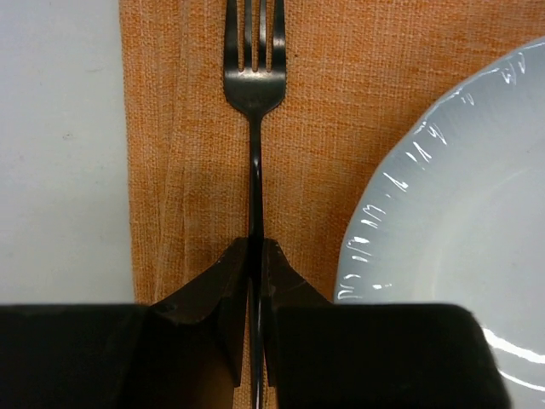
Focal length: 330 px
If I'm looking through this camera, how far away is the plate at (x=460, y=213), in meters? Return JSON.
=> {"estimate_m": 0.121}
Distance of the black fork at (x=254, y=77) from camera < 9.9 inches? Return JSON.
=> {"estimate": true}
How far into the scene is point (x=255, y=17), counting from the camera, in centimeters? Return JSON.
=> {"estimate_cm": 13.8}
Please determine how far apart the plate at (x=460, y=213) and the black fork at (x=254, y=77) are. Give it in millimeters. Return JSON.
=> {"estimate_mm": 97}
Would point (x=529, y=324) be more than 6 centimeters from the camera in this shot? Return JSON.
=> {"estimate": true}
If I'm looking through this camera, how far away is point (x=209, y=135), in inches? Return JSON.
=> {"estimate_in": 5.8}
